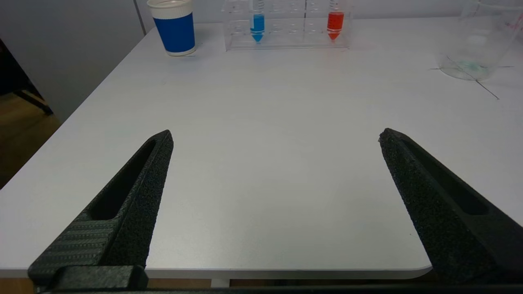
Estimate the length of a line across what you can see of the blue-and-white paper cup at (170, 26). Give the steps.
Physical size: about 6.3 cm
Edge pixels: (157, 28), (193, 25)
Apparent size = sqrt((193 - 157)^2 + (28 - 25)^2) = 36 px
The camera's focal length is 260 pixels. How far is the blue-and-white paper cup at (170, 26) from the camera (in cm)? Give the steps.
Depth = focal length * physical size / apparent size = 260 * 6.3 / 36 = 45.5 cm
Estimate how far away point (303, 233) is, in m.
0.226
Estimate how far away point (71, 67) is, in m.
0.816
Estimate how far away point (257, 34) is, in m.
0.503
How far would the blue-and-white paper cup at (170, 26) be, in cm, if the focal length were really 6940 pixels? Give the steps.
Depth = focal length * physical size / apparent size = 6940 * 6.3 / 36 = 1214.5 cm
